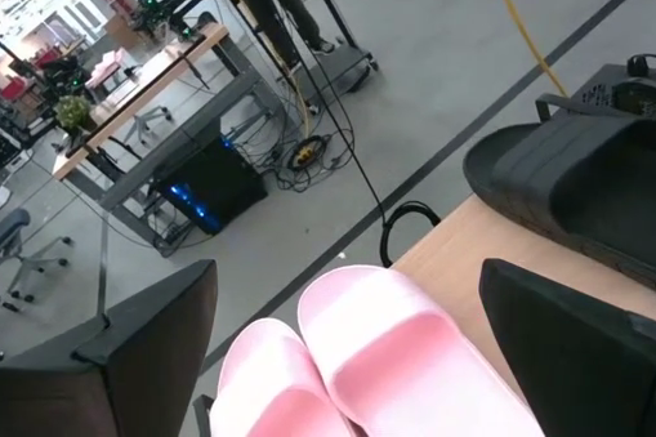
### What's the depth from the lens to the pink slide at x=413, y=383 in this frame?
10.6 inches

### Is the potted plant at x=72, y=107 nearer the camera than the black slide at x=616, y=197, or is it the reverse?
the black slide

